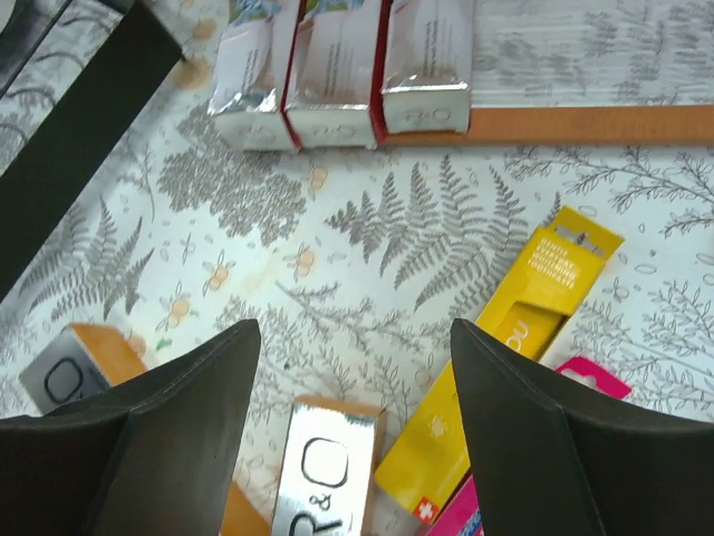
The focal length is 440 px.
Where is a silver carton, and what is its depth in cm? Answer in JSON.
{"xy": [322, 469], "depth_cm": 21.9}
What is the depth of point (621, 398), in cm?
22.6
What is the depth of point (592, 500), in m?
0.06
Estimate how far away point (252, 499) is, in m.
0.26
